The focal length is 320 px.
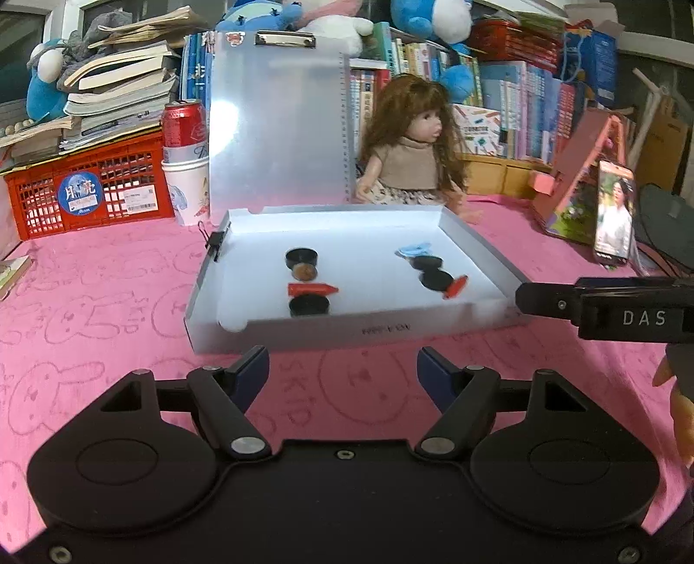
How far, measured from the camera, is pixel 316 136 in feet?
1.531

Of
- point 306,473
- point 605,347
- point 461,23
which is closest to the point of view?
point 306,473

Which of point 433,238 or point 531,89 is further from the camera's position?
point 531,89

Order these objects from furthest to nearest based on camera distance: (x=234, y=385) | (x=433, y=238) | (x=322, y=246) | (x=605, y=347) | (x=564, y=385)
(x=433, y=238) > (x=322, y=246) > (x=605, y=347) > (x=234, y=385) > (x=564, y=385)

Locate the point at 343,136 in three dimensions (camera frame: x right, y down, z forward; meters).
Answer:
(-0.003, -0.215, 0.477)

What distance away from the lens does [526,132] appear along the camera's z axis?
58.9cm

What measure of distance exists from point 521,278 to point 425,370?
21.7 cm

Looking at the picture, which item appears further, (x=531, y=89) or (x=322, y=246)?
(x=531, y=89)

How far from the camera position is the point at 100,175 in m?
0.405

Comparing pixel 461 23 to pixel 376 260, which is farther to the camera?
pixel 461 23

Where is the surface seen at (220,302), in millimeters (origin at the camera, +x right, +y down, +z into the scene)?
(-112, 26, 276)

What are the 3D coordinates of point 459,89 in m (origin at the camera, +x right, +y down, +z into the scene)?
(0.209, -0.337, 0.500)

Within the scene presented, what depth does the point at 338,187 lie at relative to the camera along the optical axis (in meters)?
0.481

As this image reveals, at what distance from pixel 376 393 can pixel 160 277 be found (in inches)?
10.04

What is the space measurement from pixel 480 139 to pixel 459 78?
12.8 centimetres

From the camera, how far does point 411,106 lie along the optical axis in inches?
16.19

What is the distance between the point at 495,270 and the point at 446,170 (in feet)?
0.748

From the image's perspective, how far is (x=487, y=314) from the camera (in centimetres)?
25.3

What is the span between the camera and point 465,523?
38 mm

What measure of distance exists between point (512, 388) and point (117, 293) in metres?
0.351

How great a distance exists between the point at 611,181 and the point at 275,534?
22.76 inches

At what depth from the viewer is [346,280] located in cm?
32.0

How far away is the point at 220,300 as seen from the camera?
277mm
